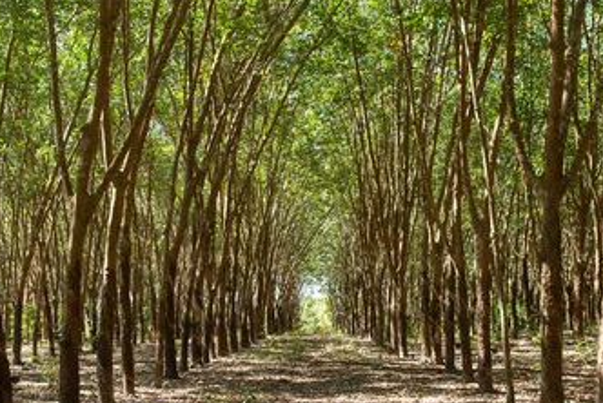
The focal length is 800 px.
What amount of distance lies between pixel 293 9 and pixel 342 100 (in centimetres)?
574

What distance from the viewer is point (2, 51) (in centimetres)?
1467

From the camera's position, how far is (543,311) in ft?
28.6

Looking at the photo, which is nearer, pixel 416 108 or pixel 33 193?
pixel 416 108

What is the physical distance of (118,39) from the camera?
15277 mm

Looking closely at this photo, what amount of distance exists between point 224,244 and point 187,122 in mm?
6743

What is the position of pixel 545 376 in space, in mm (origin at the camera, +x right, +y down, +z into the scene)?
(2749, 1976, 8981)

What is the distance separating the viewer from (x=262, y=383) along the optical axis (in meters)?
14.9

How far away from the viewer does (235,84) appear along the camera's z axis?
1546 cm

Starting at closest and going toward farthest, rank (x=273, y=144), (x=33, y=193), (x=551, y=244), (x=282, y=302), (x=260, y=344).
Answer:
1. (x=551, y=244)
2. (x=33, y=193)
3. (x=273, y=144)
4. (x=260, y=344)
5. (x=282, y=302)

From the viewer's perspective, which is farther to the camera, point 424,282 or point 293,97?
point 293,97

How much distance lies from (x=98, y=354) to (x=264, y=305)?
81.1 ft

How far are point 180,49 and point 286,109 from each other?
7.44 metres

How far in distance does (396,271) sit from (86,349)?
11.7m

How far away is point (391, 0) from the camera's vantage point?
14923 millimetres

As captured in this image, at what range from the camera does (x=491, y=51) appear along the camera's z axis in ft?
37.5

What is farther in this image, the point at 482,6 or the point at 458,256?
the point at 458,256

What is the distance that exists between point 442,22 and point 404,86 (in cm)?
354

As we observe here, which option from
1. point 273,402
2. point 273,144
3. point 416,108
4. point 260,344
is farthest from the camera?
point 260,344

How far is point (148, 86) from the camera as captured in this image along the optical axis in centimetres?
985

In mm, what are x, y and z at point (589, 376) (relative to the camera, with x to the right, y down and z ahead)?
(5093, 3106, 14136)

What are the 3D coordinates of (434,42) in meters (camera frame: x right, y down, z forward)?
(2.59, -3.08, 15.75)

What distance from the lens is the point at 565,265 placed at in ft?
112
